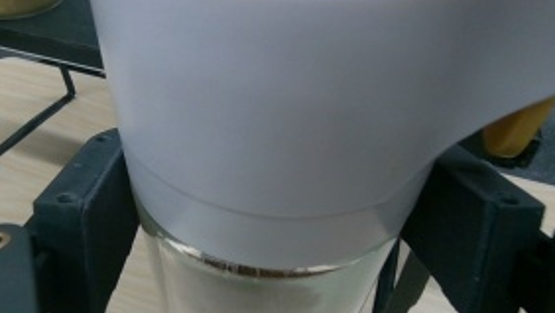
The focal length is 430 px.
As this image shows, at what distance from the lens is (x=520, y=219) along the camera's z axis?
0.241 feet

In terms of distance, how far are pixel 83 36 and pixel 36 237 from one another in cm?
20.3

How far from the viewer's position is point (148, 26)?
0.159 ft

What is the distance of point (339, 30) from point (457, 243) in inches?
2.09

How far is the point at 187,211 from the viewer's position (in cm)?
7.0

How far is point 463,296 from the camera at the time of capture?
0.265 feet

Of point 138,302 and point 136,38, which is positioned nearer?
point 136,38

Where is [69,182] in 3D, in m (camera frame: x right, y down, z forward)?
(-0.036, 0.005, 0.071)

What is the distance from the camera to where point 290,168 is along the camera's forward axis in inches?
2.33

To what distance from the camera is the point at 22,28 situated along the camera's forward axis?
0.240m

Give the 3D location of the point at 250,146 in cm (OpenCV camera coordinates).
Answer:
(-0.4, -0.1, 5.7)

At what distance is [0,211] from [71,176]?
381mm

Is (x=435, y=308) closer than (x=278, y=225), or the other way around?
(x=278, y=225)

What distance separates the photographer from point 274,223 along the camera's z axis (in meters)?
0.067

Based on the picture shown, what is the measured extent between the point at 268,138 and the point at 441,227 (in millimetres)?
47

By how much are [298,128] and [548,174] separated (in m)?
1.709

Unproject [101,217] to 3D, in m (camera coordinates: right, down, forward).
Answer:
(-0.031, 0.011, 0.072)

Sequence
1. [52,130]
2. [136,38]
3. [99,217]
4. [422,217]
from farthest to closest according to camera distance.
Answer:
1. [52,130]
2. [422,217]
3. [99,217]
4. [136,38]

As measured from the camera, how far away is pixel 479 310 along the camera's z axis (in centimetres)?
7.9

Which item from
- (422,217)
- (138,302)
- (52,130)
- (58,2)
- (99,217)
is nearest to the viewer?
(99,217)

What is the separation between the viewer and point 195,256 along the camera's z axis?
0.077 metres

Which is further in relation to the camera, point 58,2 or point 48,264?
point 58,2
